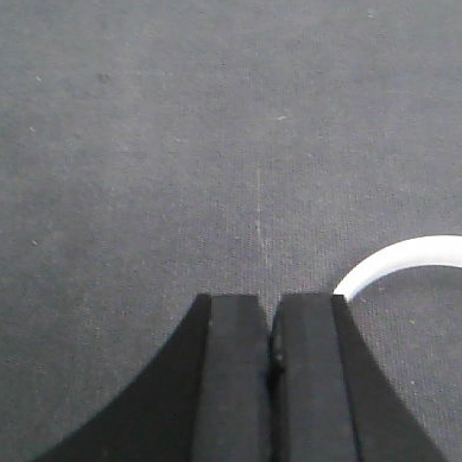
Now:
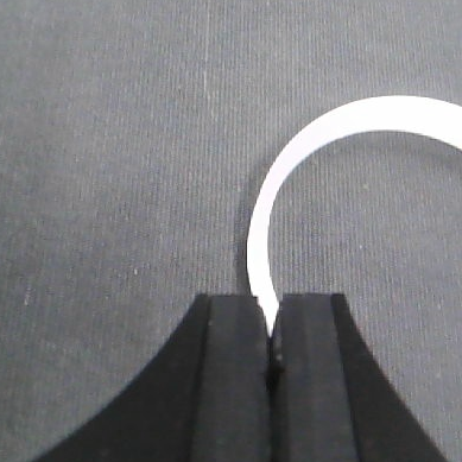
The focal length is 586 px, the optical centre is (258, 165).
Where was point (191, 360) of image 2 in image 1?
on the gripper
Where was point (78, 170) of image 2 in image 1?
[152, 320]
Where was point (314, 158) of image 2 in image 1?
[362, 296]
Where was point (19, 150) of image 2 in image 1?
[101, 304]
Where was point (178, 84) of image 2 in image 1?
[235, 235]
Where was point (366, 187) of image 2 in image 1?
[412, 322]
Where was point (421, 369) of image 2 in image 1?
out of view
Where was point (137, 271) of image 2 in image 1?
hidden
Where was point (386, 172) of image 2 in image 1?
[430, 307]
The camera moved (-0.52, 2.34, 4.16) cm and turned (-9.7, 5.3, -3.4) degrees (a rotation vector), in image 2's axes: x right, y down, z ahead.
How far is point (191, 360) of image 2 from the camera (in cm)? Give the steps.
Same point in image 1: it moves with the camera, so can't triangulate
Estimated depth ≈ 8.7 cm
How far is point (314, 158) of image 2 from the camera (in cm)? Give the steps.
Same point in image 1: (362, 296)
Lens distortion: small
Without the rotation = (362, 296) rotated by (9.7, -5.3, 3.4) degrees = (300, 198)
Disparity in y = 198 - 158 = 40 px
Pixels from centre = 198 - 165 = 33 px
Depth = (focal length * move down - pixels from centre * move ahead) / disparity = (586 * 2.34 - 33 * 4.16) / 40 = (1371.24 - 137.28) / 40 = 1233.96 / 40 = 30.8 cm
